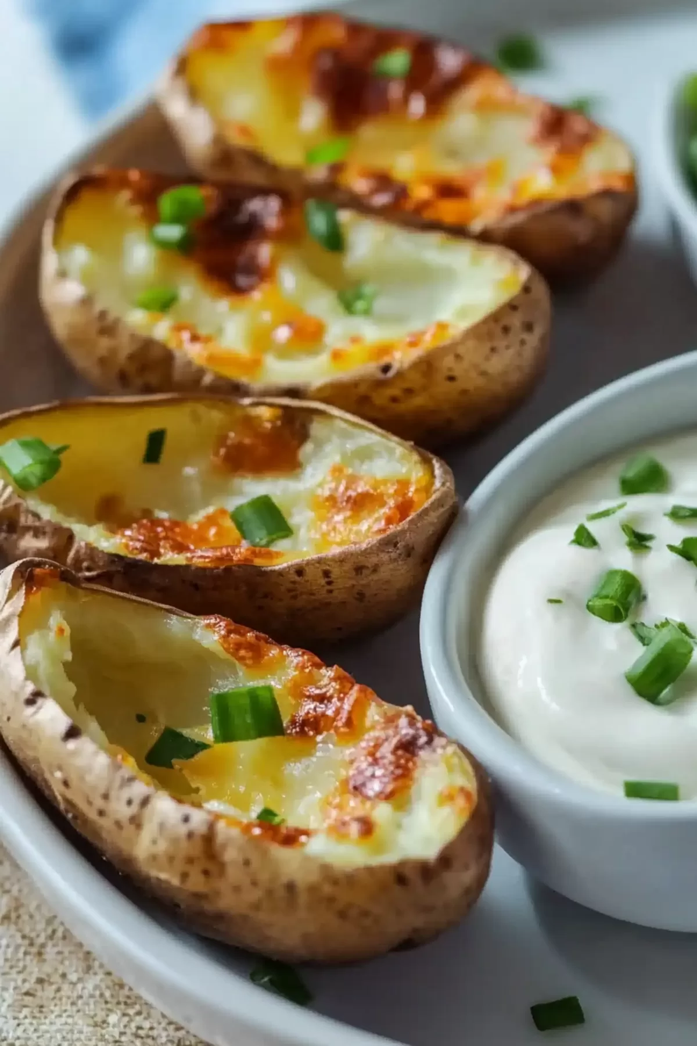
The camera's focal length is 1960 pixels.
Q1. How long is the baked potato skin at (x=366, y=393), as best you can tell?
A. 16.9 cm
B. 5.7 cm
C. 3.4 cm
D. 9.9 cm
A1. D.

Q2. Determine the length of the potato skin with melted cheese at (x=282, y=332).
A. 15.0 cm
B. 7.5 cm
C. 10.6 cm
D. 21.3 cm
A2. C.

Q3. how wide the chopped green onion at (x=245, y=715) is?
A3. 0.9 cm

